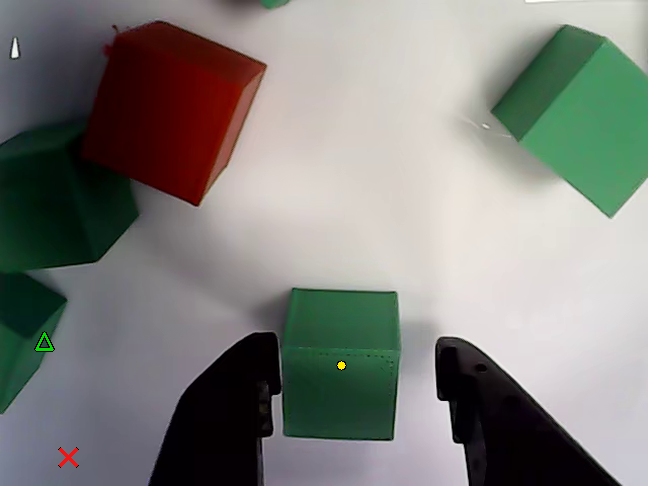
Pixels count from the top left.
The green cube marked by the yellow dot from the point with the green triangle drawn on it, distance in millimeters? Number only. 70
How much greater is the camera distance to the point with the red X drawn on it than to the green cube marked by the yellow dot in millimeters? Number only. 30
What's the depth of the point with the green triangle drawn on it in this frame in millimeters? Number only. 105
